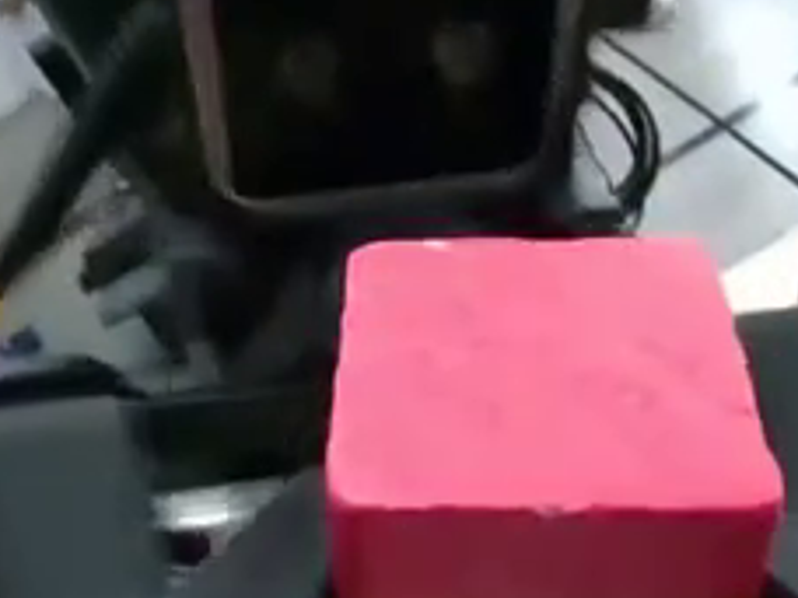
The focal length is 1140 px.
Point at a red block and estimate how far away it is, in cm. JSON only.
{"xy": [554, 484], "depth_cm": 7.6}
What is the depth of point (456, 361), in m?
0.09
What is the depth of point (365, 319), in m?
0.09
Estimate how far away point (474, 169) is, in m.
0.15
